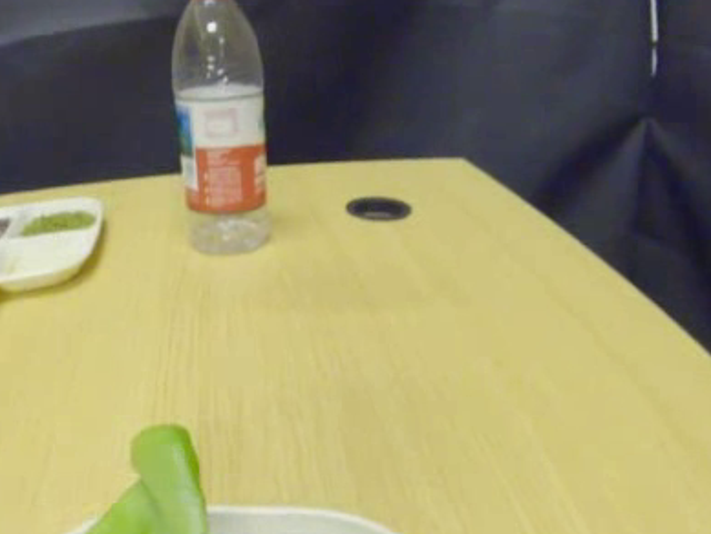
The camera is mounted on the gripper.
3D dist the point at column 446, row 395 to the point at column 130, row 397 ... 163 millimeters
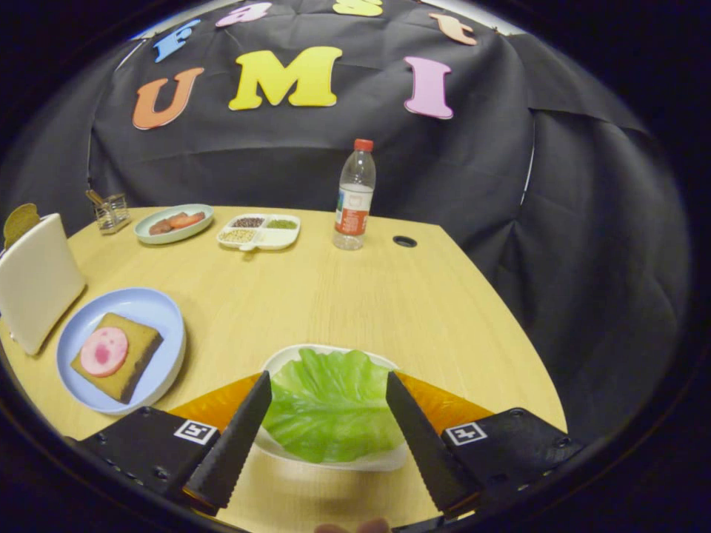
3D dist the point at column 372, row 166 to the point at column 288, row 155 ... 405 millimeters
